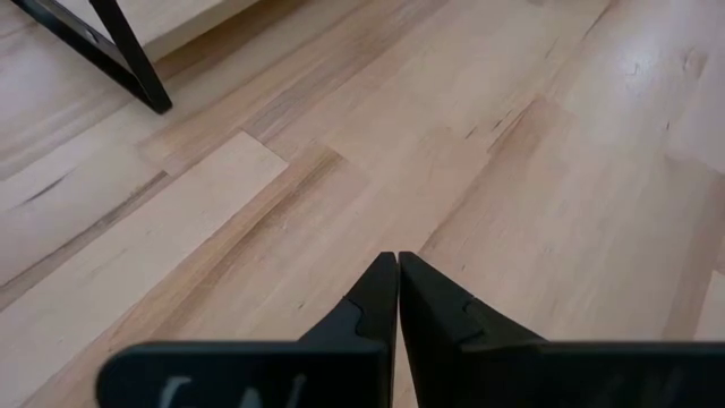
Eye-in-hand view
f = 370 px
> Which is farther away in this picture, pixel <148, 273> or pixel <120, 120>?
pixel <120, 120>
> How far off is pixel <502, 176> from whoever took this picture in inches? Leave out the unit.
9.2
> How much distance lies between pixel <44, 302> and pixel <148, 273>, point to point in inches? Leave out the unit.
1.9
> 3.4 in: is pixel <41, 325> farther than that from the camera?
yep
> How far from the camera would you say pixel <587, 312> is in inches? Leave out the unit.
7.7
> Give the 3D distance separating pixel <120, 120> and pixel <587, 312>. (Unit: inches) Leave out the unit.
11.9
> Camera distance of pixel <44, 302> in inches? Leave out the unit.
7.0
